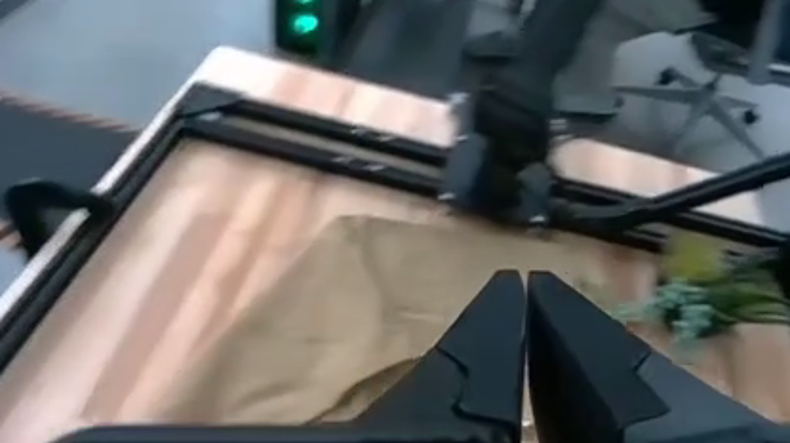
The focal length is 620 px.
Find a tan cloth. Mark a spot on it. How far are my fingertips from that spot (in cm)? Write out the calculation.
Where the fingertips would meet: pixel (535, 303), depth: about 11.0 cm
Tan cloth: pixel (362, 305), depth: about 58.1 cm
Forward = object depth - fingertip depth = 58.1 - 11.0 = 47.1 cm
Right of the fingertips: about -11.9 cm
Down from the fingertips: about 8.4 cm
Total distance = sqrt(forward^2 + right^2 + down^2) = sqrt(47.1^2 + (-11.9)^2 + 8.4^2) = 49.3 cm
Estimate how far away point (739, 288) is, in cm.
59.0
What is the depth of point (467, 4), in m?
2.67
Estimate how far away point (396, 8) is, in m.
2.52
